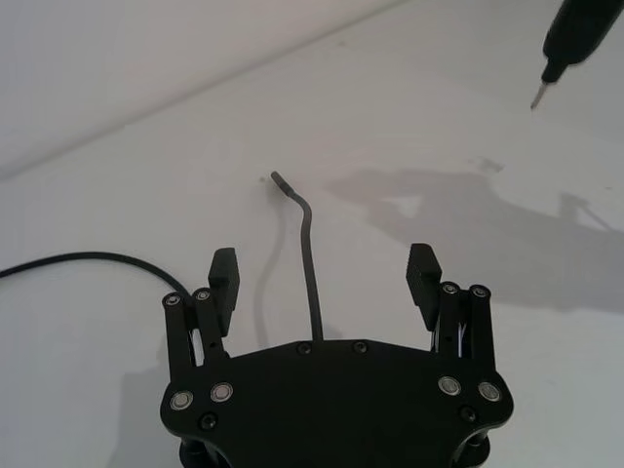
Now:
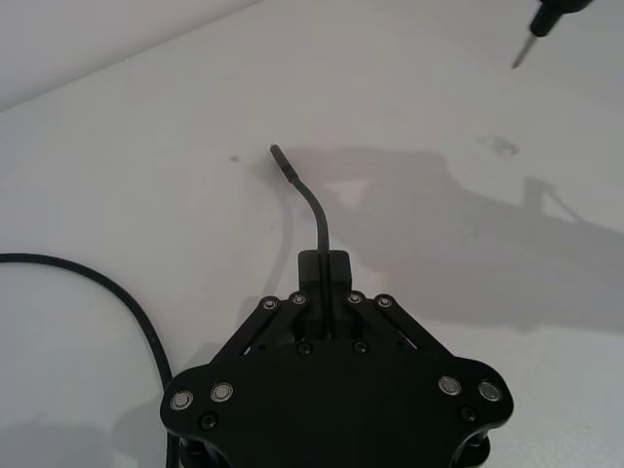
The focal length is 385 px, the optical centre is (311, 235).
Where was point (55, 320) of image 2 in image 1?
[132, 318]
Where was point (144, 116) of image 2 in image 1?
[194, 174]
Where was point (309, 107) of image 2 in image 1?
[320, 161]
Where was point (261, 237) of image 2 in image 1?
[283, 259]
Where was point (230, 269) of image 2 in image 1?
[259, 282]
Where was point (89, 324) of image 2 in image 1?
[156, 321]
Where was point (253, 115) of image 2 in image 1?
[277, 169]
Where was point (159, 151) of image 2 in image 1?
[205, 199]
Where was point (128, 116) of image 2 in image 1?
[181, 174]
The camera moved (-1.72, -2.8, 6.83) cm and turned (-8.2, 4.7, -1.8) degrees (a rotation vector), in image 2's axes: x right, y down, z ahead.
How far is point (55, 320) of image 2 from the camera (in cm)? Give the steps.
Same point in image 1: (132, 318)
Lens distortion: small
With the camera's turn undone = (132, 318) rotated by (8.2, -4.7, 1.8) degrees = (94, 258)
Parallax in y = 258 - 320 = -62 px
Pixels from centre = 258 - 235 = 23 px
Depth = (focal length · move down - pixels from centre · move ahead) / parallax = (385 · (-2.8) - 23 · 6.83) / (-62) = (-1078 - 157.09) / (-62) = -1235.09 / (-62) = 19.9 cm
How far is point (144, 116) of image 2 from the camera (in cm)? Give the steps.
Same point in image 1: (194, 174)
Lens distortion: small
With the camera's turn undone = (194, 174) rotated by (8.2, -4.7, 1.8) degrees = (157, 109)
Parallax in x = 157 - 144 = 13 px
Pixels from centre = 157 - 311 = -154 px
Depth = (focal length · move right - pixels from centre · move ahead) / parallax = (385 · (-1.72) - (-154) · 6.83) / 13 = (-662.2 - (-1051.82)) / 13 = 389.62 / 13 = 30.0 cm
